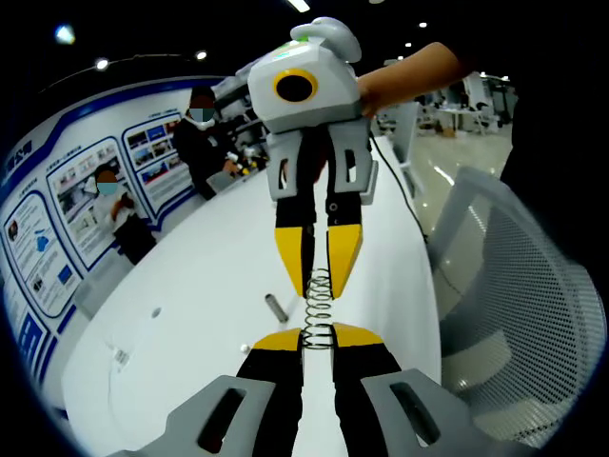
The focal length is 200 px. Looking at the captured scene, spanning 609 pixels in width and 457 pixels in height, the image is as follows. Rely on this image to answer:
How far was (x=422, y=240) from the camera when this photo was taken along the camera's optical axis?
34.8 cm

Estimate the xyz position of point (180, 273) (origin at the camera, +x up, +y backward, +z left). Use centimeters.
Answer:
(-12.5, -52.4, 40.4)

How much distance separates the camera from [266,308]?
1.073ft

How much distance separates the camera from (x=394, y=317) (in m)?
0.24

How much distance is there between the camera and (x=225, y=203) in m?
1.03

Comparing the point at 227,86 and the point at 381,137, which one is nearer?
the point at 381,137

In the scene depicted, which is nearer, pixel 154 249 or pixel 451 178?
pixel 154 249

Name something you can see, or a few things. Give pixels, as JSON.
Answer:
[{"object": "mesh chair", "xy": [514, 285]}, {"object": "spring", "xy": [320, 307]}]

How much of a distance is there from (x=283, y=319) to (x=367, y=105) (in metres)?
0.31

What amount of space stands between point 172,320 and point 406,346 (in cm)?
46.5

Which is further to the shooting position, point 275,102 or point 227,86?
point 227,86

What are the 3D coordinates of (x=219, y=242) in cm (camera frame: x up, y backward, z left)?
(-2.9, -62.1, 30.2)

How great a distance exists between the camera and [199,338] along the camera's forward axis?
0.973 feet

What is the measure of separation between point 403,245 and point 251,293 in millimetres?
308

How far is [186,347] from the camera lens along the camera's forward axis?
28.0cm

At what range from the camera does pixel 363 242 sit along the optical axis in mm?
401

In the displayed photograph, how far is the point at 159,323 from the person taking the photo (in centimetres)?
35.1

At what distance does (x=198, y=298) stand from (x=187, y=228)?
642 millimetres
